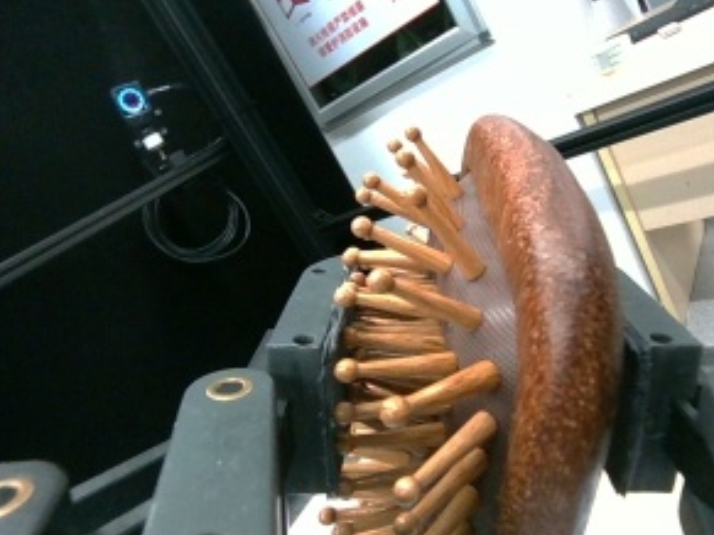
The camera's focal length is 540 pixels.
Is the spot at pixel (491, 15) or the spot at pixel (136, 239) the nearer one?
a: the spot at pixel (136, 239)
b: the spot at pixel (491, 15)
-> b
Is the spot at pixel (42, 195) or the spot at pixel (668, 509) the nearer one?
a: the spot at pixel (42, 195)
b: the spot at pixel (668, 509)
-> b
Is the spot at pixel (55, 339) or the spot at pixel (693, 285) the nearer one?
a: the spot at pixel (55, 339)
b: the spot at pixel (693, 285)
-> a
